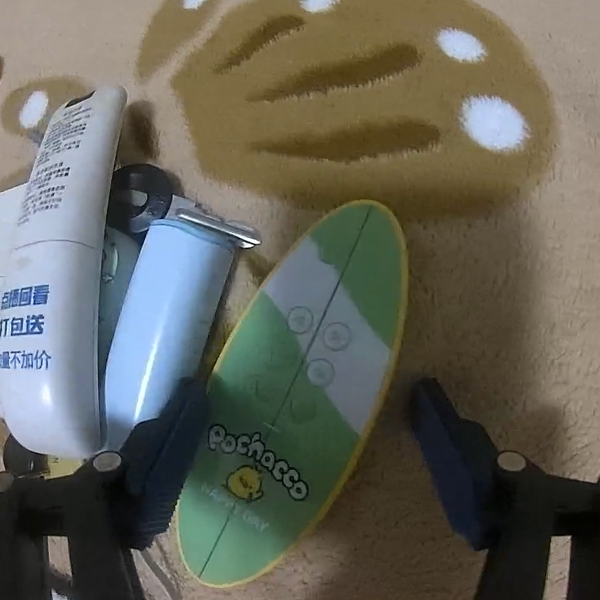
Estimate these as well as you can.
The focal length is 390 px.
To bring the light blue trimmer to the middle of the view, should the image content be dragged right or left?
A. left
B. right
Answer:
B
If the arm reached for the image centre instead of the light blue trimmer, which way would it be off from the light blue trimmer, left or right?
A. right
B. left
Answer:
A
